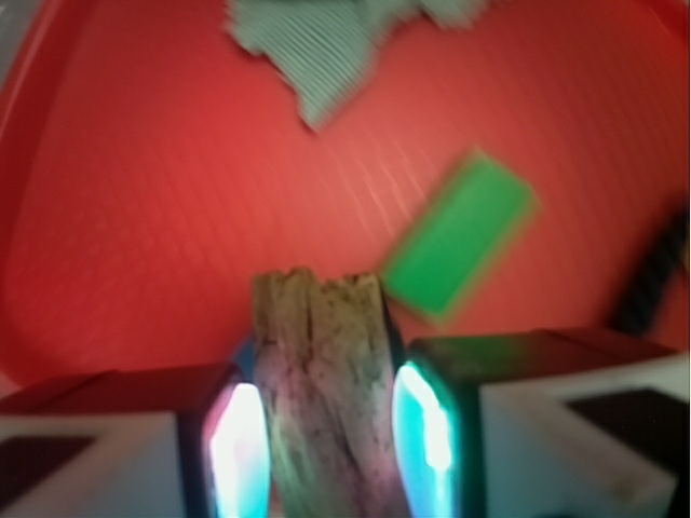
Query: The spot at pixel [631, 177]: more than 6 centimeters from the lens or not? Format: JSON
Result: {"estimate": true}
